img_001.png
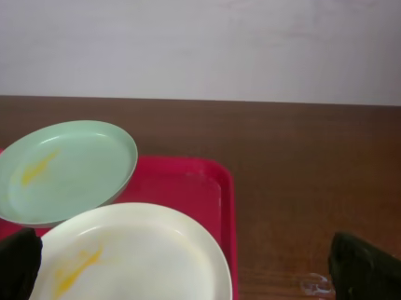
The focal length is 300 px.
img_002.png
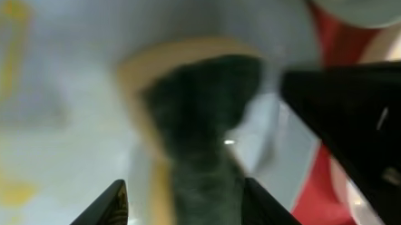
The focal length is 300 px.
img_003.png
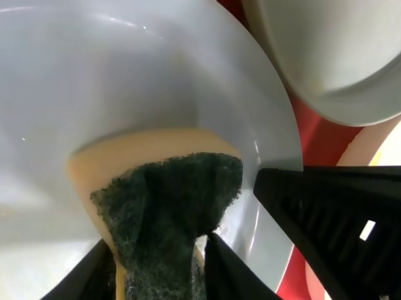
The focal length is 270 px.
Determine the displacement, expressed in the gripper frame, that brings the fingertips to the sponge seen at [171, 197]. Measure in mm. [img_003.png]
right by 3, up by 24, back by 3
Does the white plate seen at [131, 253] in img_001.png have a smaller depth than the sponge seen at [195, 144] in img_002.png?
No.
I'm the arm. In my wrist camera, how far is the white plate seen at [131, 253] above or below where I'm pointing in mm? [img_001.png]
down by 156
